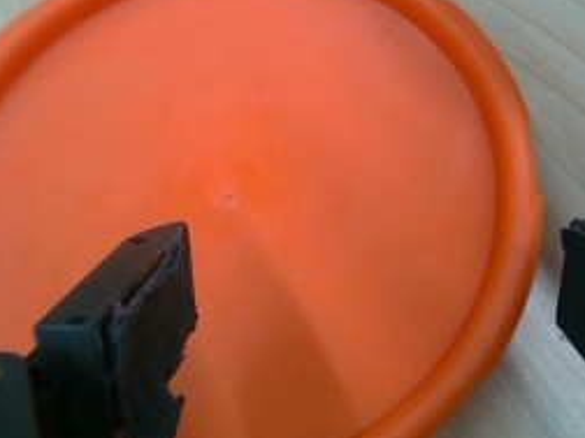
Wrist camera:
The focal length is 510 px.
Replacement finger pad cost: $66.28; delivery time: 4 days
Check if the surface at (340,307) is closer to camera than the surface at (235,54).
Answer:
Yep.
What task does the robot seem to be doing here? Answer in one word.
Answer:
Grasping
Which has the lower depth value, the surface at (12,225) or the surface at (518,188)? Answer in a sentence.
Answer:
Checking the surface at (12,225) against the surface at (518,188), the one with less depth is the surface at (518,188).
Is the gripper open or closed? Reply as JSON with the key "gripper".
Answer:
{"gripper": "open"}
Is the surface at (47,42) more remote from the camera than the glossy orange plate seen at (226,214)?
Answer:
Yep.
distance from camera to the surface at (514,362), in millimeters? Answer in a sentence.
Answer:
Measured from the camera, the surface at (514,362) is 116 mm away.
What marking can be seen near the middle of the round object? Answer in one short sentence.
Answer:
There is a small raised dot or dimple near its middle.
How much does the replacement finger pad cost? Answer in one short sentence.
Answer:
The replacement finger pad costs $66.28.
